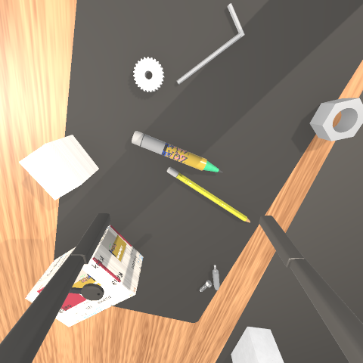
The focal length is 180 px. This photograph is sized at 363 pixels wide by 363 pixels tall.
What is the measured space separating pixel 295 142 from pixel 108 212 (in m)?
0.257

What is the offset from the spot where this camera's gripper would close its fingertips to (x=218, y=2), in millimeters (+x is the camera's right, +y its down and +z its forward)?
(31, -190, 39)

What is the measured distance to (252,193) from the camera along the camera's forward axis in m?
0.251

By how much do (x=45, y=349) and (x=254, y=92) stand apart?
63.2cm

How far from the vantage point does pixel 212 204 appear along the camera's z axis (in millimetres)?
256

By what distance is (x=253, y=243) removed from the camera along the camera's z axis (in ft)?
0.946

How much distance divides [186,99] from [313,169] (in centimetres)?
18.3

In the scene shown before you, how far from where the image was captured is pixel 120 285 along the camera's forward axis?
227 millimetres

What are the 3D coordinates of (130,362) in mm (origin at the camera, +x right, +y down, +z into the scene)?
(-119, 421, 425)

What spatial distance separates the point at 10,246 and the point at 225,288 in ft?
1.178

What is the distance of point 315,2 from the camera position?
172mm

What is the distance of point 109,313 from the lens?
0.351 metres

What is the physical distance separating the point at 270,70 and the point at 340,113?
0.098 meters

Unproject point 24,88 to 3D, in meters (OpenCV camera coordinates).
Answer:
(-0.171, -0.101, 0.194)

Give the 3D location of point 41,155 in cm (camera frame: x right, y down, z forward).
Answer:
(-13.5, -2.5, 17.4)

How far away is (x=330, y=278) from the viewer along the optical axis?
1.333m

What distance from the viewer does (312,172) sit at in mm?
242

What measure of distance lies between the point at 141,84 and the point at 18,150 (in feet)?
0.572

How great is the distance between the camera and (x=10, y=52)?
18.1 centimetres
